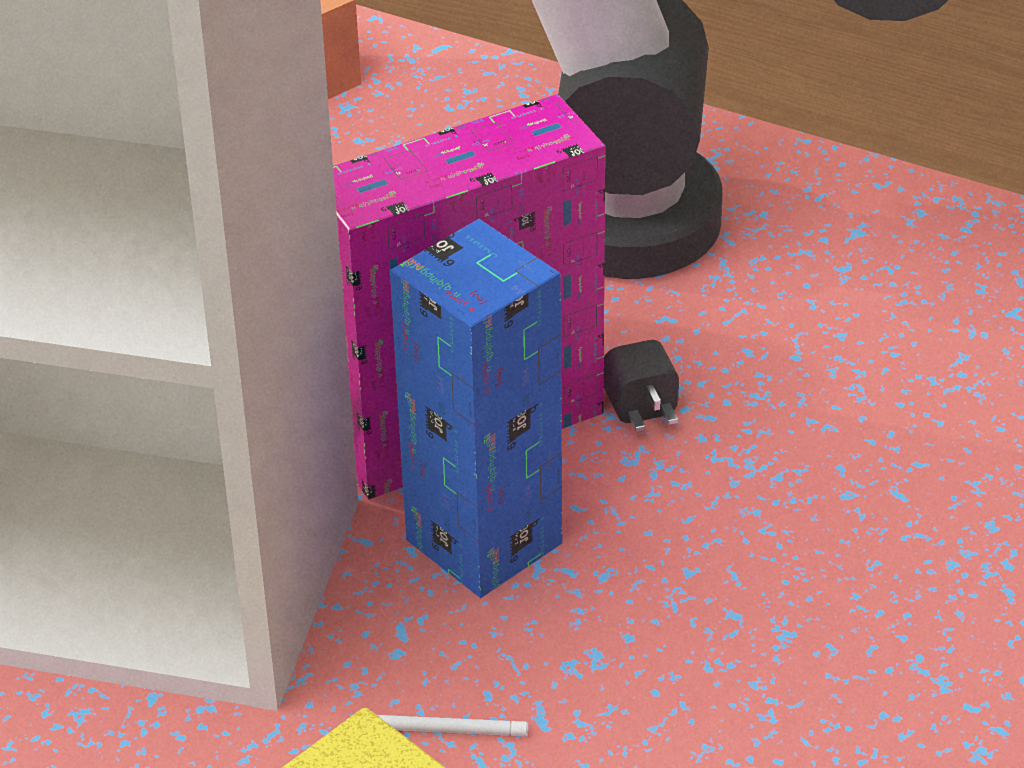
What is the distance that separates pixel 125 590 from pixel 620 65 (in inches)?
18.46

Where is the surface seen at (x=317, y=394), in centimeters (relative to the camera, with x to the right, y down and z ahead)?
(-11.2, 0.6, 156.3)

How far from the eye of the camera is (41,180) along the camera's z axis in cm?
152.2

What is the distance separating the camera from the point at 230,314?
1374 mm

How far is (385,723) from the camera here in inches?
59.49

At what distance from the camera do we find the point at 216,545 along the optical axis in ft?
5.42

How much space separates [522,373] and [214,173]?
0.968 ft

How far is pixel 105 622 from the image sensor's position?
160.7cm

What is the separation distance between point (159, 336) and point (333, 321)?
175 millimetres

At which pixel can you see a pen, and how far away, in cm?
(457, 725), 155.3 cm

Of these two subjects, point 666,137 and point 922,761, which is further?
point 666,137

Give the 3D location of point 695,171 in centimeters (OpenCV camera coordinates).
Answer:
(12.7, -14.8, 189.1)

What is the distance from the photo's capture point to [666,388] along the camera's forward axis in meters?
1.74

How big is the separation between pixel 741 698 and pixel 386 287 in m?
0.32

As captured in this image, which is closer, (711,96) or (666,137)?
(666,137)

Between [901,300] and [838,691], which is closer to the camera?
[838,691]

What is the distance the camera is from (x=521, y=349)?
1537mm

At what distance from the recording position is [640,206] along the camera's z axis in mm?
1847
